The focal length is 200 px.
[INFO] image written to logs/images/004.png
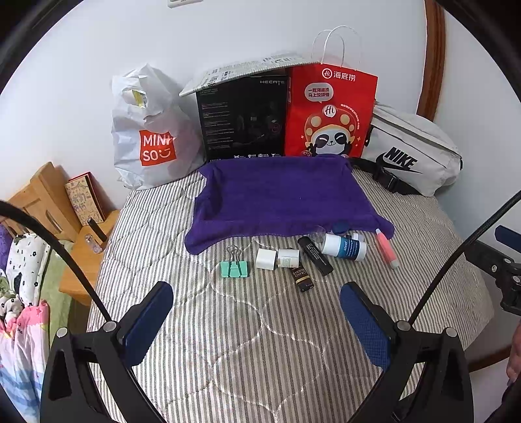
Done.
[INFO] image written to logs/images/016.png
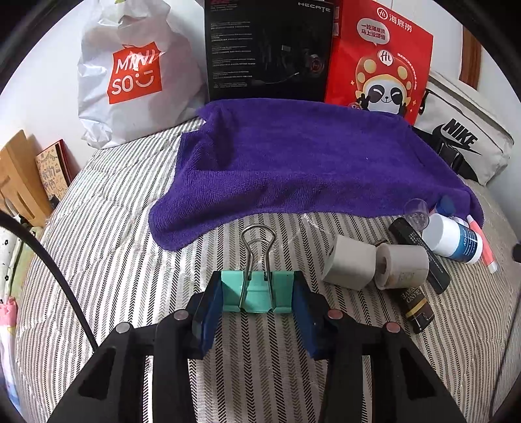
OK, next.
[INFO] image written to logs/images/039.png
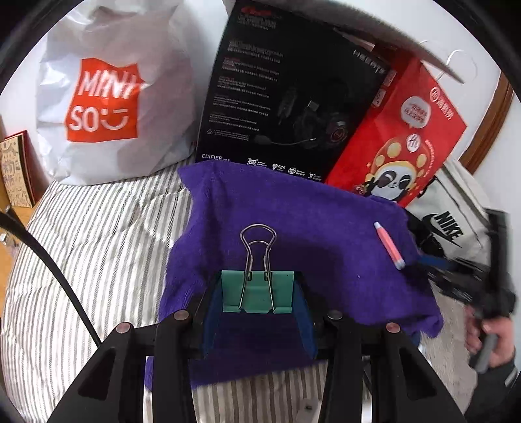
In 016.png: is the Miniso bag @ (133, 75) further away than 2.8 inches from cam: yes
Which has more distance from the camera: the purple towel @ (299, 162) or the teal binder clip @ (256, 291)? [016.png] the purple towel
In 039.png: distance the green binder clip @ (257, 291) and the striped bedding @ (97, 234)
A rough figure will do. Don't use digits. seven inches
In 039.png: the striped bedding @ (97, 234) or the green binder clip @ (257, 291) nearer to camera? the green binder clip
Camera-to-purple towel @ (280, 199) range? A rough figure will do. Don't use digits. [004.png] seventeen inches
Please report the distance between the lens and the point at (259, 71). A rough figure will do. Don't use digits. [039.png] seven inches
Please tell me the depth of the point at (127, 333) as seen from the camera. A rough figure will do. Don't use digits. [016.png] two inches
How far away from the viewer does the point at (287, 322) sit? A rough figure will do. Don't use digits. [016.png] four inches
